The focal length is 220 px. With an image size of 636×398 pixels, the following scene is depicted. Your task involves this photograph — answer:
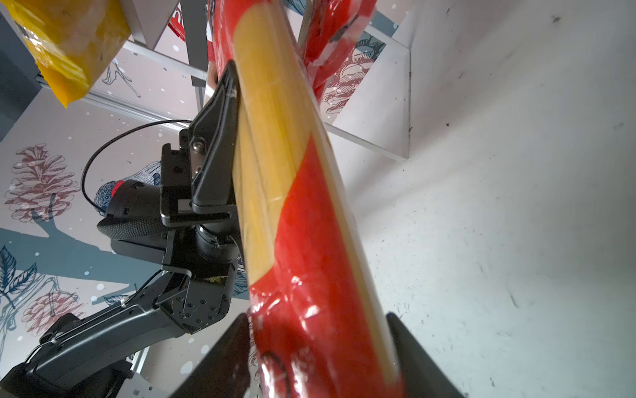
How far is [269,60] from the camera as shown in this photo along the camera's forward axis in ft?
0.301

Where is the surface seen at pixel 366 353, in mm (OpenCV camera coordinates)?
(14, 41, 62)

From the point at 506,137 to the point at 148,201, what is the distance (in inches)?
13.07

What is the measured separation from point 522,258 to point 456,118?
0.156 meters

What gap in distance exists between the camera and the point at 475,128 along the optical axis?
0.755 ft

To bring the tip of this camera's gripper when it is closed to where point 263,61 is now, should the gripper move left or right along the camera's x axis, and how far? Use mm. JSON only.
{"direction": "left", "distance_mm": 21}

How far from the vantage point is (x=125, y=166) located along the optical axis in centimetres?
78.6

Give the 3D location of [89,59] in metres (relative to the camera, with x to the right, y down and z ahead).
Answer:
(-0.168, -0.094, 0.165)

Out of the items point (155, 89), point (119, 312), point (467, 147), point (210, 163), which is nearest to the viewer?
point (210, 163)

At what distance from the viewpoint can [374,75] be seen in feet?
1.659

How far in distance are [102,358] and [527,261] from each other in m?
0.424

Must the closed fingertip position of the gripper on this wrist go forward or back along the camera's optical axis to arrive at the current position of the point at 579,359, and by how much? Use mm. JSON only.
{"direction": "forward", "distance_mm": 35}

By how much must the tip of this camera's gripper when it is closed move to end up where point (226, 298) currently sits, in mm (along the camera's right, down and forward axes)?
(-97, 54, 148)

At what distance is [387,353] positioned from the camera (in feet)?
0.210

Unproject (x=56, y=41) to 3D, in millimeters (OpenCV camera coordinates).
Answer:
(-160, -88, 137)

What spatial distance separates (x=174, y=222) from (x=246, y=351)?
10.8 cm

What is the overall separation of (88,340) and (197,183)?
0.246 meters

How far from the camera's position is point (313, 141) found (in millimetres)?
81

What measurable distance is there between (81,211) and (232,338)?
0.952 meters

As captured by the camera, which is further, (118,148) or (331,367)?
(118,148)

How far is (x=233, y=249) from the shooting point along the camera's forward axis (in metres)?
0.222

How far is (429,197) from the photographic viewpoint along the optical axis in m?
0.265

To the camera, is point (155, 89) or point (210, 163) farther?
point (155, 89)

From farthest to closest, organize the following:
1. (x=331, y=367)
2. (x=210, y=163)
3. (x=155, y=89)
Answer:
(x=155, y=89), (x=210, y=163), (x=331, y=367)

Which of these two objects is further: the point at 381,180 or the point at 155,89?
the point at 155,89

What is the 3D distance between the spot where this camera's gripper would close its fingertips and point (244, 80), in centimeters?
10.1

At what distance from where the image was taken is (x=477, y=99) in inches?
9.36
